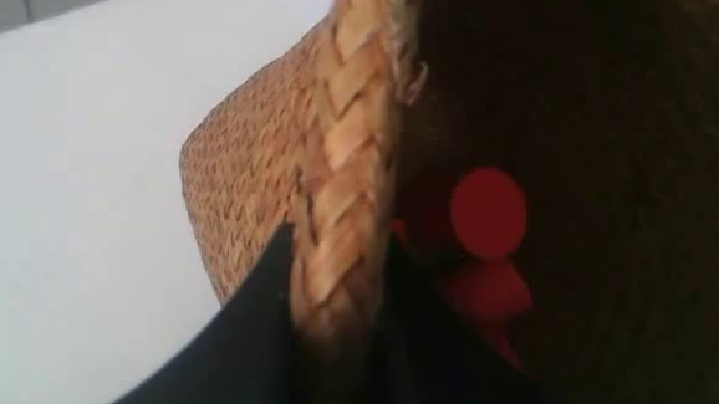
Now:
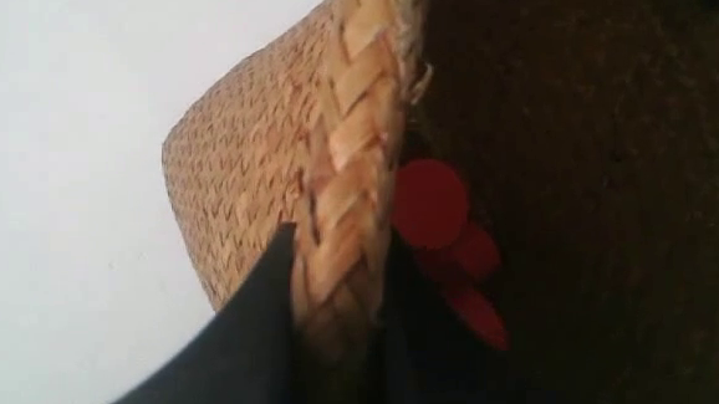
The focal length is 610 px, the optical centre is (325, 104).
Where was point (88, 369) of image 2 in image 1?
out of view
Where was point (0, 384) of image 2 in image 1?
out of view
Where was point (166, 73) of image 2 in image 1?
[134, 198]
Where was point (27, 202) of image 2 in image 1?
out of view
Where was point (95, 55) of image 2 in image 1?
[66, 181]
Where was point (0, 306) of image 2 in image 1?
out of view
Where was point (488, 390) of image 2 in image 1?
on the gripper
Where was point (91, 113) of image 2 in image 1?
[59, 240]
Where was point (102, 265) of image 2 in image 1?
[63, 398]
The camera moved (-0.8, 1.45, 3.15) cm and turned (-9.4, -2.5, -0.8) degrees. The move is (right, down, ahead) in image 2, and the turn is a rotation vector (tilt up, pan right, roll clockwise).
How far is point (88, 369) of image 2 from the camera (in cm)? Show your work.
Match in image 1: out of view, so can't triangulate
Estimated depth: about 34.1 cm
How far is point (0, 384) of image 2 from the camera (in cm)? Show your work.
Match in image 1: out of view, so can't triangulate
Estimated depth: about 33.2 cm
